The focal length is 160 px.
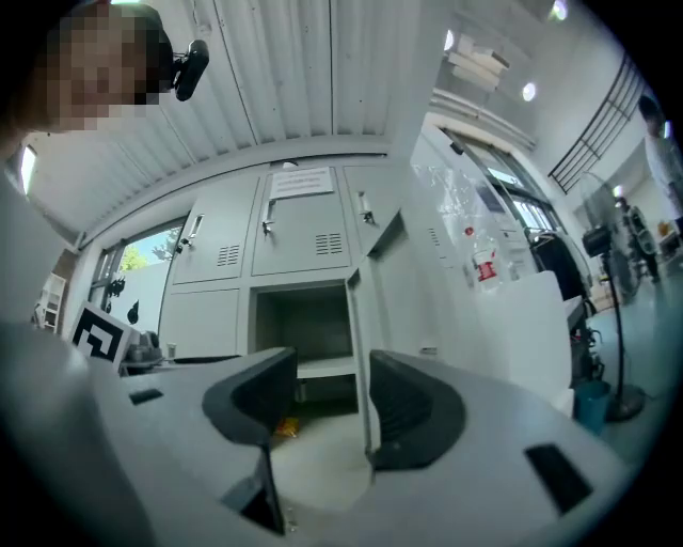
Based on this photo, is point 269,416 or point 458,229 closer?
point 269,416

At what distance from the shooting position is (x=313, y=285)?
15.66 inches

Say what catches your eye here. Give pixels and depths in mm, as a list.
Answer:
- door (361, 342): 325 mm

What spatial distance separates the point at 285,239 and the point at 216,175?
5.077ft

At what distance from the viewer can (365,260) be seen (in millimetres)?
259

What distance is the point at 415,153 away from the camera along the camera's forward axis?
4.499ft

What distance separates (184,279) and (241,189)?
0.373 metres

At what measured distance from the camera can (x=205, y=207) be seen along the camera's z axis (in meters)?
0.495

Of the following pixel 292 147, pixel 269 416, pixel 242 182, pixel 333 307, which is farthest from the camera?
pixel 292 147

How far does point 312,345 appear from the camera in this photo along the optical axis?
67.9 centimetres

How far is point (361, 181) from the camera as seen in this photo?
0.519m

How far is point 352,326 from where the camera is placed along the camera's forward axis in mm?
343

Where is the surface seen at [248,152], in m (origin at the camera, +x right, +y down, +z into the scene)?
(-0.791, -1.129, 1.206)

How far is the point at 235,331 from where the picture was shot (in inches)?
13.25

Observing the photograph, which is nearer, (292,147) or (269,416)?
(269,416)

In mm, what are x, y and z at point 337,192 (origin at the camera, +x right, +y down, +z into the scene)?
(16, -261, 496)

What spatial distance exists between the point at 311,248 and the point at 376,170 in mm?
416

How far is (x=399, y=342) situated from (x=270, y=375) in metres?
0.170
